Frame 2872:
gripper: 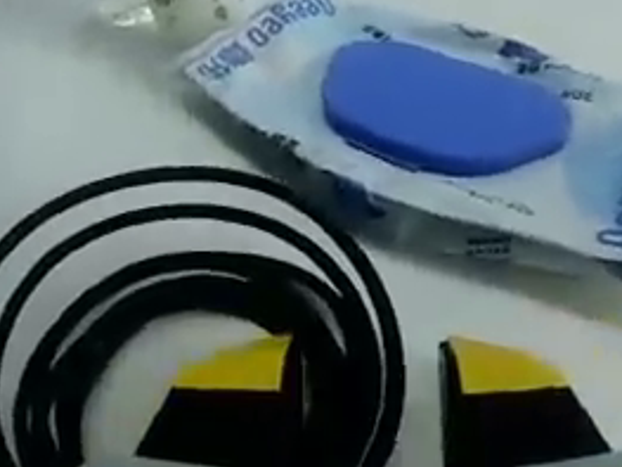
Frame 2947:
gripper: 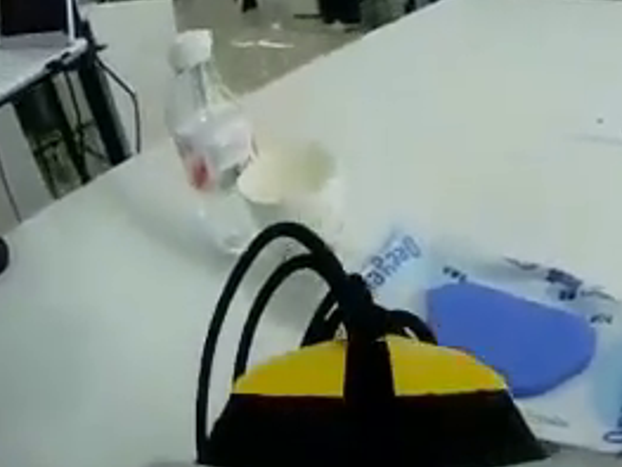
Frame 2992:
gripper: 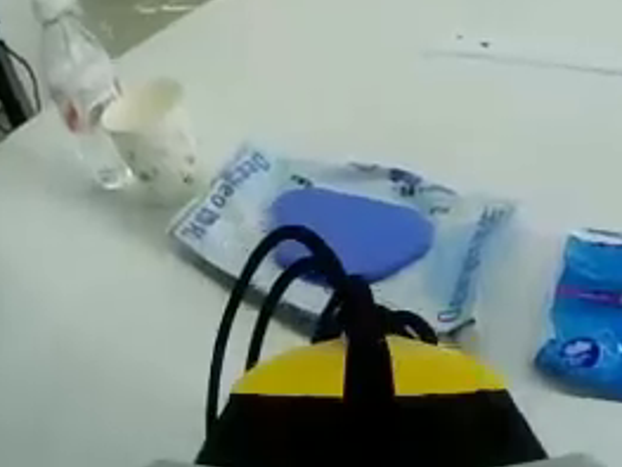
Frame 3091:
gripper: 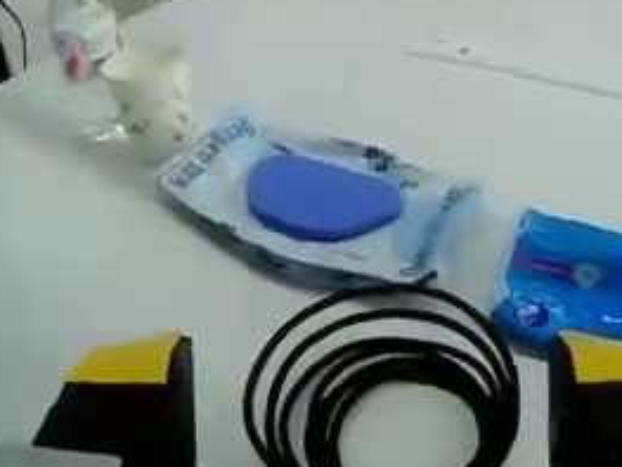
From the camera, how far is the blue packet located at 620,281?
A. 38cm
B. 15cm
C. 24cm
C. 24cm

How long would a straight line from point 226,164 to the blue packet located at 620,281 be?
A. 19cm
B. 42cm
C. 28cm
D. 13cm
C. 28cm

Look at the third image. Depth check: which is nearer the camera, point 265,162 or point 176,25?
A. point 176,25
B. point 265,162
B. point 265,162

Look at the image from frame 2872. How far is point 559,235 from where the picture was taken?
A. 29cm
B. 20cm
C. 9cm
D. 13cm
D. 13cm

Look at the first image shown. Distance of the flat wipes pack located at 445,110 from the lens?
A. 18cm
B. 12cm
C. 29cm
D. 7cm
A. 18cm

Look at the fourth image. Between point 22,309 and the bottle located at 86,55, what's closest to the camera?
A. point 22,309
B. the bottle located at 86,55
A. point 22,309

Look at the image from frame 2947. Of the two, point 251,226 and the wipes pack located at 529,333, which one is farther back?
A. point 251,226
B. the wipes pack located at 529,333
A. point 251,226

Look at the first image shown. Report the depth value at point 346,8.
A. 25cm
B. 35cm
A. 25cm

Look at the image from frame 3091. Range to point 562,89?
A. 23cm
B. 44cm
B. 44cm

